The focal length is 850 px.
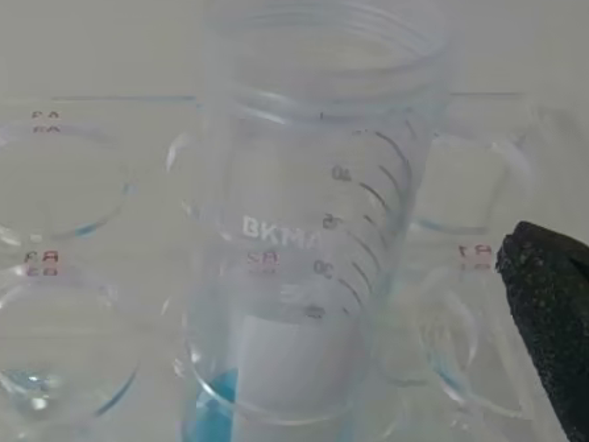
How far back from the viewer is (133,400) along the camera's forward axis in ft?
0.691

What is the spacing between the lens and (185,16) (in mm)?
327

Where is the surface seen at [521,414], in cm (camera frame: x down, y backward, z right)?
(5.0, -23.3, 5.6)

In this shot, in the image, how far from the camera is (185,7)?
0.330 m

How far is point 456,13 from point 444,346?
0.157 meters

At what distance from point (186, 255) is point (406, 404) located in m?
0.074

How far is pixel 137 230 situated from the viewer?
0.253m

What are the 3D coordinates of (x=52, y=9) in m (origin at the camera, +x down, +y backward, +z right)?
(-0.080, -0.317, -0.092)

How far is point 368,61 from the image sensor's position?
306 mm

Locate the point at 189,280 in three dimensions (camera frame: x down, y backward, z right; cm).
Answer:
(1.7, -24.2, -3.0)

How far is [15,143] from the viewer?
0.269 m

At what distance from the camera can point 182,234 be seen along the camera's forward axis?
0.254 meters

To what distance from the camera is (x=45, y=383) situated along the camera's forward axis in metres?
0.209

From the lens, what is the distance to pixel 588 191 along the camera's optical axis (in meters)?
0.297
